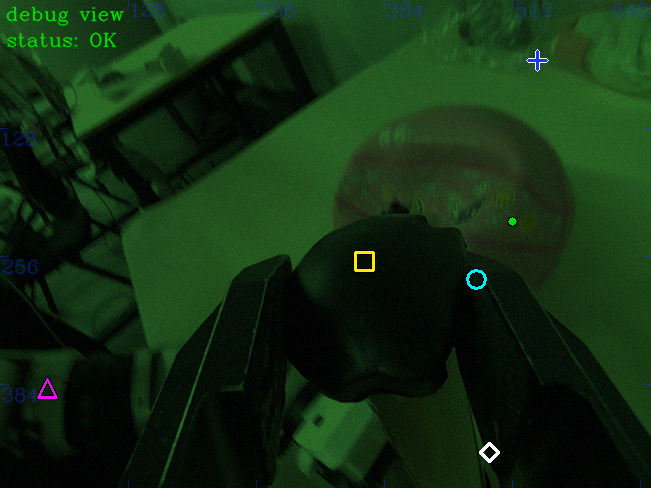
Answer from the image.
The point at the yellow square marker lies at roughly 8 centimetres from the camera.
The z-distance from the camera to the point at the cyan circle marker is 8 centimetres.
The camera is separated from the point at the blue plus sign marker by 56 centimetres.
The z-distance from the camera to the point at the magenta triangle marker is 27 centimetres.
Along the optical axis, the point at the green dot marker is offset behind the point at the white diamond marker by 16 centimetres.
